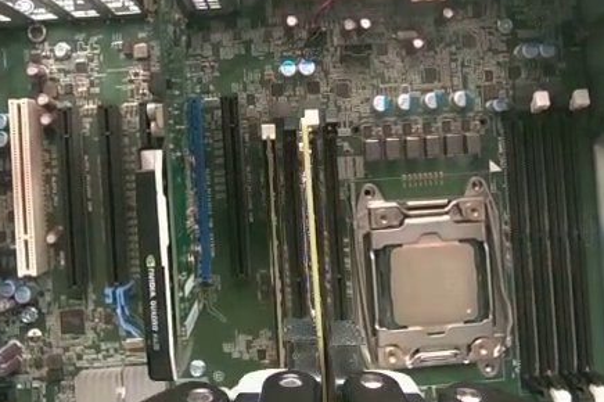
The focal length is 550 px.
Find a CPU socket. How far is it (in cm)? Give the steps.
Pixel: (434, 305)
Opposite edges: (427, 200), (437, 363)
Apparent size = √((437 - 427)² + (363 - 200)²) = 163 px
Actual size ≈ 8.2 cm
Distance = focal length × actual size / apparent size = 550 × 8.2 / 163 = 27.7 cm
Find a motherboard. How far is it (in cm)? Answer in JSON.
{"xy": [369, 167], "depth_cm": 28.1}
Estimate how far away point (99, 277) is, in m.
0.28
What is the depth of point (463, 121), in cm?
28.3
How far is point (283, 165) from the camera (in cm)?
27.7
